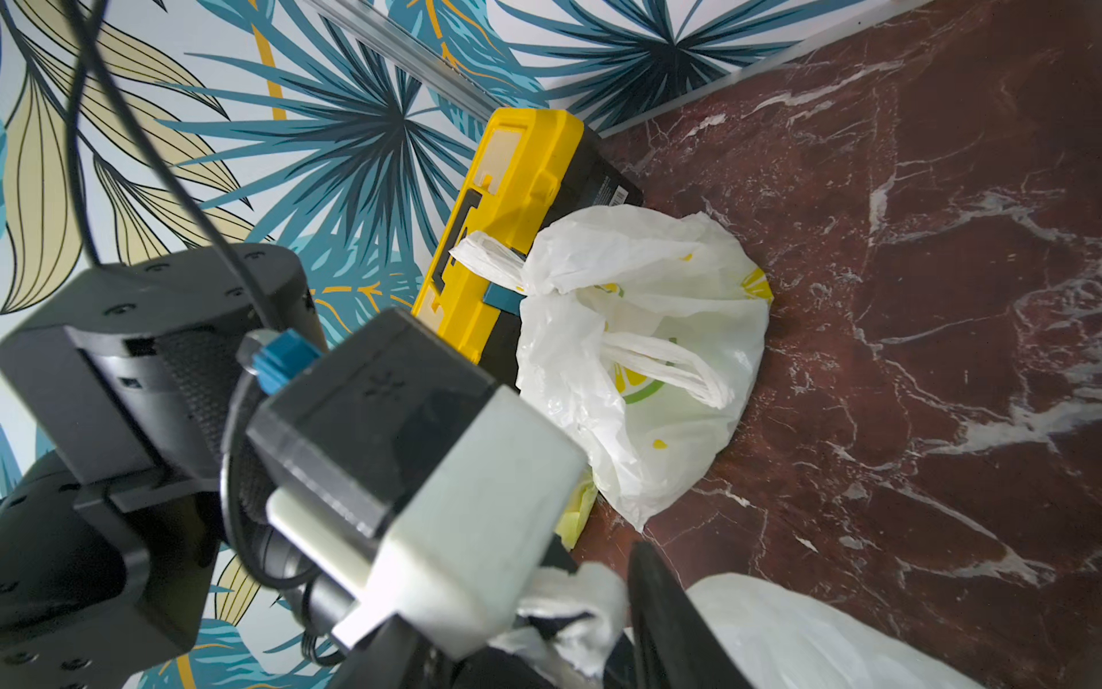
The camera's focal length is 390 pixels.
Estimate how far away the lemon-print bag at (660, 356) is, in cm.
31.0
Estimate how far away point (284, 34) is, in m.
0.52
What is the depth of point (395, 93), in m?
0.60
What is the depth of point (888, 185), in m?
0.30
